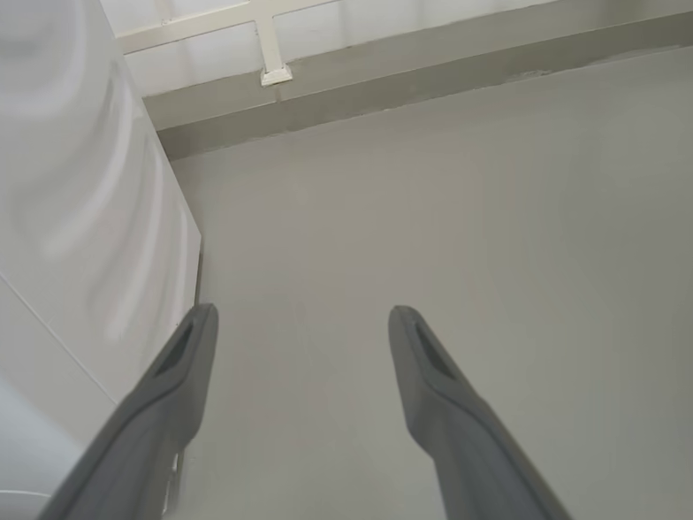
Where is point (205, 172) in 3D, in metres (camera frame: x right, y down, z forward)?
(-0.303, -0.187, 0.916)

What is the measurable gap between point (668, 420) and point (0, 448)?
559mm

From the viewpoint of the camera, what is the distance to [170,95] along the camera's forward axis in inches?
41.95

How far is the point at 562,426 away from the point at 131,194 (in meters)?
0.494

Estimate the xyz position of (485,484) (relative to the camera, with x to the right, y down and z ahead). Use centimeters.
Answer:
(2.2, 3.5, 6.9)

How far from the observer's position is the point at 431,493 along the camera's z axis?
395 mm

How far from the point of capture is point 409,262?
63.0 cm

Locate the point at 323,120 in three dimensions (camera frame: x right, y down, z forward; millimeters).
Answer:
(-56, -312, 999)

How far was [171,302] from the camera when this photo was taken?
504 millimetres

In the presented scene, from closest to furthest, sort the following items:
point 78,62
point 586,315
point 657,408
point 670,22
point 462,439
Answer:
1. point 462,439
2. point 78,62
3. point 657,408
4. point 586,315
5. point 670,22

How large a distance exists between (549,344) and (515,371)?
0.054 m

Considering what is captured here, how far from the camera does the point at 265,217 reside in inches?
29.87

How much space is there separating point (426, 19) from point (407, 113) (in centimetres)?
34.2

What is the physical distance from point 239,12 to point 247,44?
0.095m

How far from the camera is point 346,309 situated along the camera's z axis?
0.575m

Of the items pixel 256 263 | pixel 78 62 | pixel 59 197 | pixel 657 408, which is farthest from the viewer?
pixel 256 263

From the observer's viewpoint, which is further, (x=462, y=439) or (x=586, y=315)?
(x=586, y=315)

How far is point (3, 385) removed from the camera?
221mm

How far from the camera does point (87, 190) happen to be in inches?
14.01

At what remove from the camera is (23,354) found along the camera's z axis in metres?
0.233

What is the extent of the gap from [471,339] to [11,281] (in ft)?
1.481

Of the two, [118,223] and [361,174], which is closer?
[118,223]

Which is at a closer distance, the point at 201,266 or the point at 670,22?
the point at 201,266
